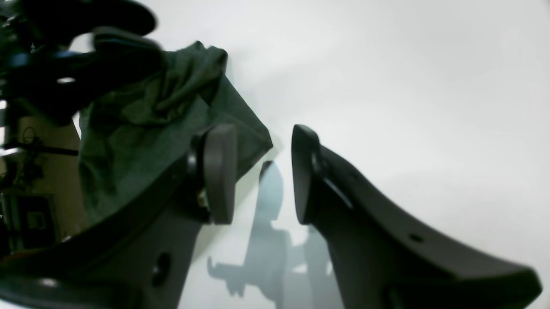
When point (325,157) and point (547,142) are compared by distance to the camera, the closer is point (325,157).
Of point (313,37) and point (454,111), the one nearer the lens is point (454,111).
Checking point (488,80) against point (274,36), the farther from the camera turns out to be point (274,36).
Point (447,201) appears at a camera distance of 6 in.
